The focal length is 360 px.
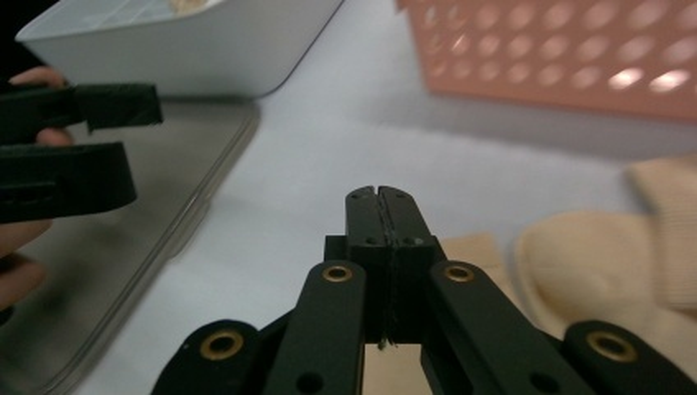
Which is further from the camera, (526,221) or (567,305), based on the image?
(526,221)

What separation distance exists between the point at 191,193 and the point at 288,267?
0.101m

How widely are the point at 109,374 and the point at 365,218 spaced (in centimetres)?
17.5

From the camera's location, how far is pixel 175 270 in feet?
0.683

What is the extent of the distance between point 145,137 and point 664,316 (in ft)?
1.144

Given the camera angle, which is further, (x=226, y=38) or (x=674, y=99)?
(x=226, y=38)

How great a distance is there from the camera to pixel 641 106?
164 mm

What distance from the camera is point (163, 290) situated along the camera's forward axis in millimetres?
202

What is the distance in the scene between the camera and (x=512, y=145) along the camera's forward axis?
0.608 feet

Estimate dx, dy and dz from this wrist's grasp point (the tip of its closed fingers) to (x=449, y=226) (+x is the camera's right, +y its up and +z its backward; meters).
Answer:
(0.039, -0.007, -0.057)

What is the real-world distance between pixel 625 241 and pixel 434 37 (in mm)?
132

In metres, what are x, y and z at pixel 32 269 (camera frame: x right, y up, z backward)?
(-0.164, -0.037, -0.185)

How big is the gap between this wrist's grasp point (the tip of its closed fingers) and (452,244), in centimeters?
6.5

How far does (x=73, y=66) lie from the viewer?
0.352 meters

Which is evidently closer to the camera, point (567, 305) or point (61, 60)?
point (567, 305)

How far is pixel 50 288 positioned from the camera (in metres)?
0.227

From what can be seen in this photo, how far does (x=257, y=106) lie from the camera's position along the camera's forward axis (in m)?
0.283

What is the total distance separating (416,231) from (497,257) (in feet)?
0.276

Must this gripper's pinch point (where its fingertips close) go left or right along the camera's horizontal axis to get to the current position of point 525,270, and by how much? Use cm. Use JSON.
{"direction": "right", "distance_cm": 6.0}

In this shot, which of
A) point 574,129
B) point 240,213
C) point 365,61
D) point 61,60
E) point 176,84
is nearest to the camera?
point 574,129

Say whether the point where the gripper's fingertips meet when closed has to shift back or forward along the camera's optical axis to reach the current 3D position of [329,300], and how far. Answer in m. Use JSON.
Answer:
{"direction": "back", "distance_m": 0.048}

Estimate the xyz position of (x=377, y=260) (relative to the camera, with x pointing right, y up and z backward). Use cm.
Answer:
(0.7, -1.4, -8.0)

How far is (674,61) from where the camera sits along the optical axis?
0.143m

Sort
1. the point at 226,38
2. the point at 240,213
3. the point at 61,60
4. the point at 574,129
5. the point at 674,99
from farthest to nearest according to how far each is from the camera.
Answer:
the point at 61,60 > the point at 226,38 > the point at 240,213 > the point at 574,129 > the point at 674,99

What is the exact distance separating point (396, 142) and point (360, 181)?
0.111 ft

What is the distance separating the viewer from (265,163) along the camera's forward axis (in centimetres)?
24.1

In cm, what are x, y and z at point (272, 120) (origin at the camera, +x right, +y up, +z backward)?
(-5.7, 5.7, -26.9)
